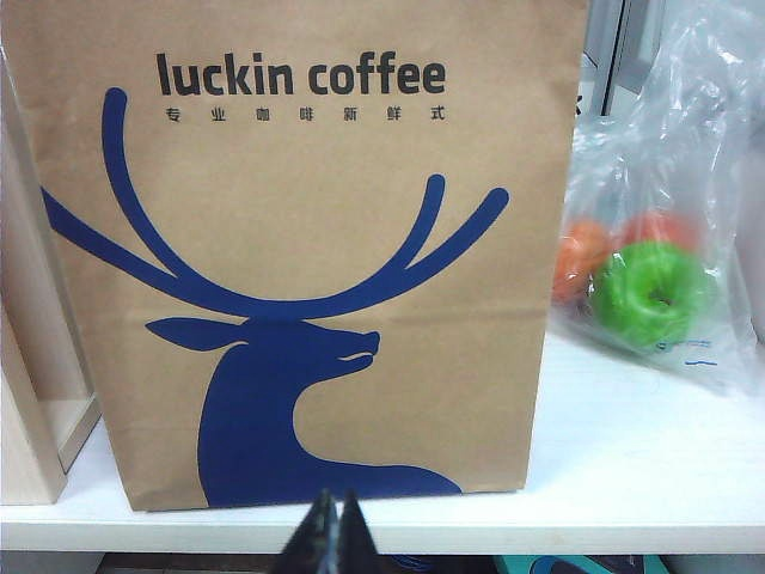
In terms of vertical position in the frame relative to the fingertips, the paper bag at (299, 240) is further up.
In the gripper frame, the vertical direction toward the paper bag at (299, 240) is down.
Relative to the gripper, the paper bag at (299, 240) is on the left.
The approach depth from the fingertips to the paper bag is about 13.9cm.
